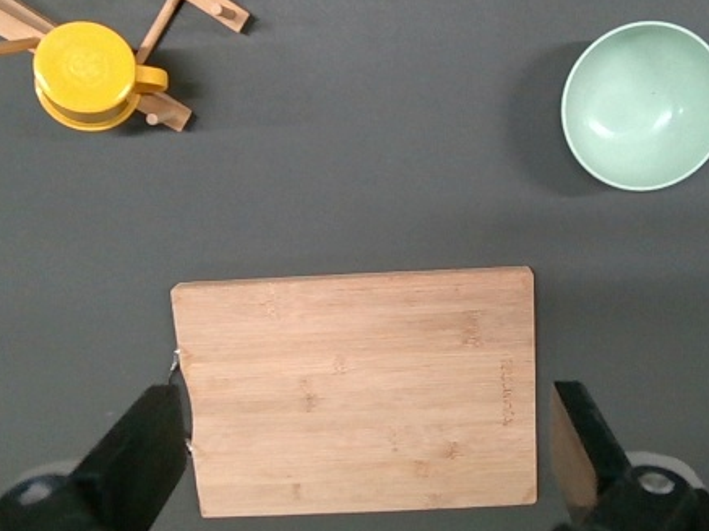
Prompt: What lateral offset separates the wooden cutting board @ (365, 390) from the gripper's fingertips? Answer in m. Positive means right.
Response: -0.031

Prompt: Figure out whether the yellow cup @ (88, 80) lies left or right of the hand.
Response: left

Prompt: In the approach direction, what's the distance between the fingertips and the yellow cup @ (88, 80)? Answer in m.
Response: 0.293

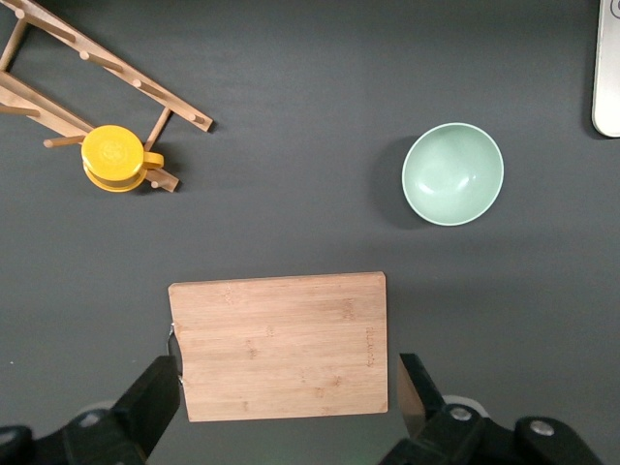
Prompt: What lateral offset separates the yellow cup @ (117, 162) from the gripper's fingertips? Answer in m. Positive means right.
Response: -0.221

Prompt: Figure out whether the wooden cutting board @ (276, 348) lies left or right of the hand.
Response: left

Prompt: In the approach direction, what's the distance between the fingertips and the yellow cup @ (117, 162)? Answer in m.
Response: 0.288

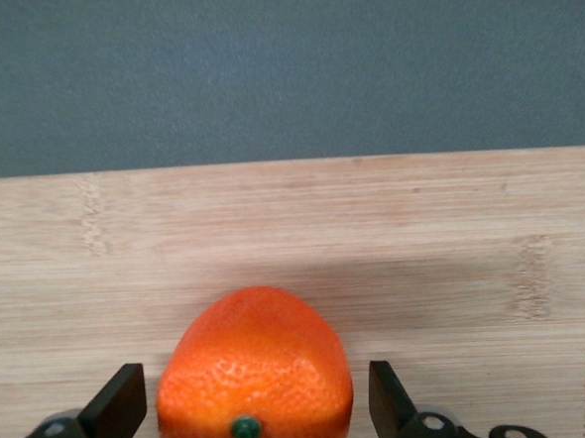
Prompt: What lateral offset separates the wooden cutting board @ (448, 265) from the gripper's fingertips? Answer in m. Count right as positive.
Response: 0.079

